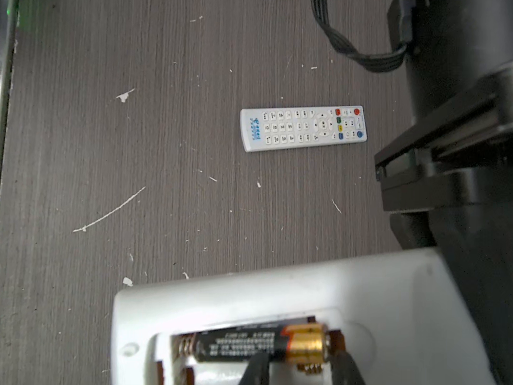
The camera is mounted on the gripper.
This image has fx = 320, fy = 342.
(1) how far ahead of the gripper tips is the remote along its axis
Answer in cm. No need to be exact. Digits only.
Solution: 34
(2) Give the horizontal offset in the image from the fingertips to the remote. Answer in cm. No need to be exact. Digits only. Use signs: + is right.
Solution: -2
